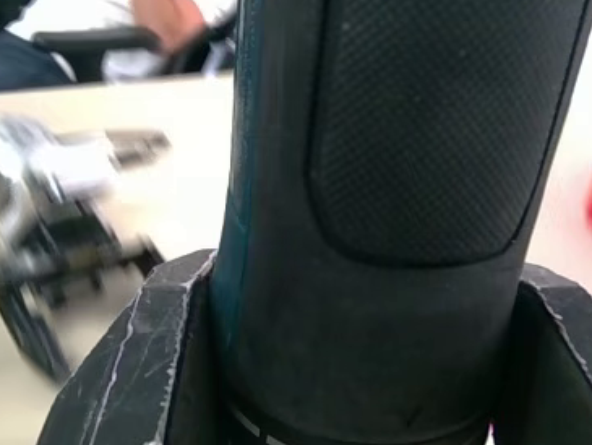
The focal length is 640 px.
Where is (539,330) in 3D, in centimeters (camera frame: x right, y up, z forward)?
(2.8, -1.2, 7.3)

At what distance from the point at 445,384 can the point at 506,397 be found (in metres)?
0.015

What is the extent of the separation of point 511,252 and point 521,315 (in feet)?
0.048

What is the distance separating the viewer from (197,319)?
7.2 cm

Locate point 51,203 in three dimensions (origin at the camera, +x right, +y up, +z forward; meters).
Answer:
(-0.147, 0.011, 0.382)

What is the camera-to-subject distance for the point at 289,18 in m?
0.056

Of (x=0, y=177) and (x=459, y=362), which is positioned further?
(x=0, y=177)

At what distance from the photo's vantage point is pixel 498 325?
0.072 meters

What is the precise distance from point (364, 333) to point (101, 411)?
0.086 ft

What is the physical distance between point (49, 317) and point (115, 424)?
1.162ft

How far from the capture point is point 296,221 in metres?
0.062

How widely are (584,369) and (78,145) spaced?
15.50 inches

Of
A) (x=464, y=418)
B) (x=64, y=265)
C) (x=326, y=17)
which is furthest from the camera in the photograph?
(x=64, y=265)

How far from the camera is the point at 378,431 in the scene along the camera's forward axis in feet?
0.233

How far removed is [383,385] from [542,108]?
0.033 m

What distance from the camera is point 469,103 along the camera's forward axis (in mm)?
57

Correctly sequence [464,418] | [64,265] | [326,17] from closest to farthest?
[326,17], [464,418], [64,265]

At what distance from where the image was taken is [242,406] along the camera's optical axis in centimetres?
7.4

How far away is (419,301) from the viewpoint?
0.064 metres

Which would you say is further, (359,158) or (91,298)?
(91,298)

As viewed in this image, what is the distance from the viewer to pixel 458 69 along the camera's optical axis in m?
0.055

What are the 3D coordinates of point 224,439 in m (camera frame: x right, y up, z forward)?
(-0.009, -0.027, 0.079)
